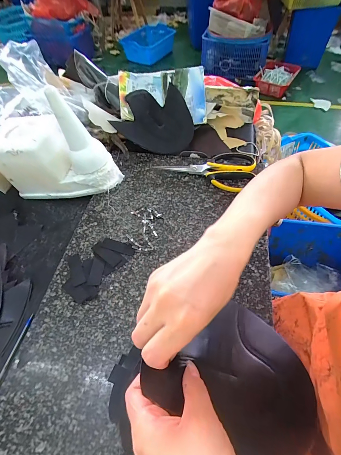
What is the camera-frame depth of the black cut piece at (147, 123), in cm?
57.4
